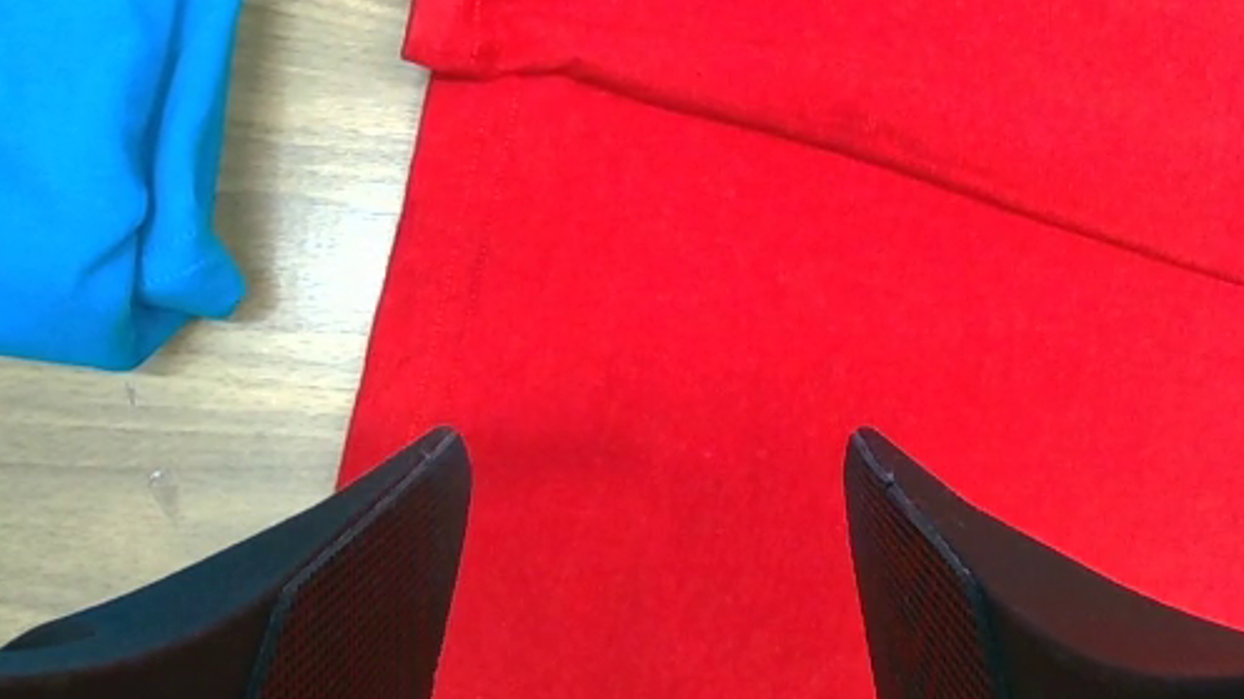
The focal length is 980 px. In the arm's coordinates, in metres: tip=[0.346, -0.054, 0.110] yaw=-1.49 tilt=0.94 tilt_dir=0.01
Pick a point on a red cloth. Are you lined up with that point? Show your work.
Red cloth: at (904, 91)
Where the gripper would land if lowered vertically: (629, 425)
Offset right in the picture ≈ 0.067 m
Offset up in the picture ≈ 0.083 m
Picture right, in the arm's axes = (cos(yaw), sin(yaw)) = (cos(-1.49), sin(-1.49)) = (0.081, -0.997)
Picture up, in the arm's axes = (-sin(yaw), cos(yaw)) = (0.997, 0.081)
Move = offset right * picture right + offset up * picture up = 0.067 * (0.081, -0.997) + 0.083 * (0.997, 0.081) = (0.088, -0.060) m
New position = tip + move = (0.346, -0.054) + (0.088, -0.060) = (0.434, -0.114) m
Length of the move = sqrt(0.088^2 + (-0.060)^2) = 0.107 m
Lined up (within 0.02 m)? 0.107 >= 0.02, so no
